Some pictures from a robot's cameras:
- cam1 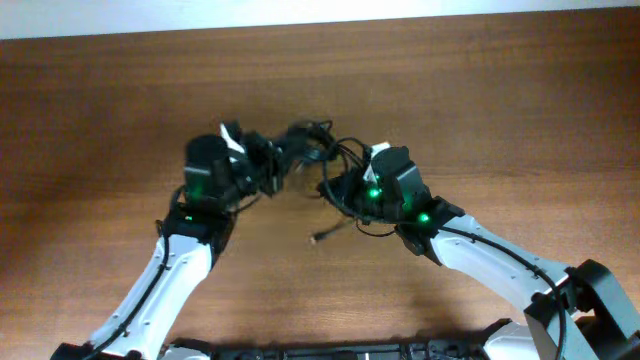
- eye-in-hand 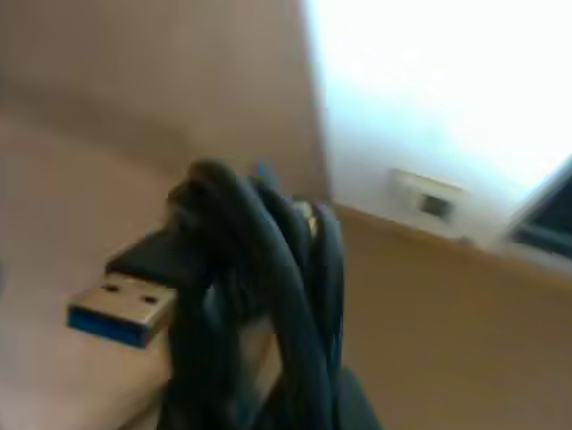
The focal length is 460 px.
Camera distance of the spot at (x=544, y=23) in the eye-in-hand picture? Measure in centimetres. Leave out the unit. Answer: 43.9
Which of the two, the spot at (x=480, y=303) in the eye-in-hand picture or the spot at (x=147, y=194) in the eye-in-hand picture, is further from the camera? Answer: spot at (x=480, y=303) in the eye-in-hand picture
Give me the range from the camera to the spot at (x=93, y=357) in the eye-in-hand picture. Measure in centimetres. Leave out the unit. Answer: 38.3
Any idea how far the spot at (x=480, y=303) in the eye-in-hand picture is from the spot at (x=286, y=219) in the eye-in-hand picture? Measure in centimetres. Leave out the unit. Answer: 93.6
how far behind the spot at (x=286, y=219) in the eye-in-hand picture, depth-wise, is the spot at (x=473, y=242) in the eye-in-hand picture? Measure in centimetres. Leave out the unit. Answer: 85.5
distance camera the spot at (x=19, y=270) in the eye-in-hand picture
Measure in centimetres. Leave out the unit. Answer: 28.6
